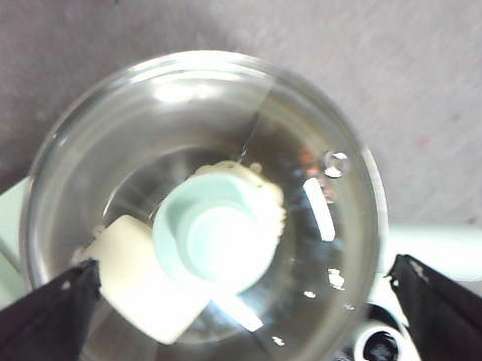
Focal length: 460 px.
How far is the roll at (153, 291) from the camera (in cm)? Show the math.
Physical size ≈ 6.0 cm
Edge pixels: (100, 234), (187, 327)
Size in pixels = √((187 − 100)² + (327 − 234)²) = 127 px
Depth = focal length × physical size ÷ size in pixels = 460 × 6.0 ÷ 127 = 21.7 cm
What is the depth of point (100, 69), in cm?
34.8
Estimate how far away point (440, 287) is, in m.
0.10
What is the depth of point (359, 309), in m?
0.21
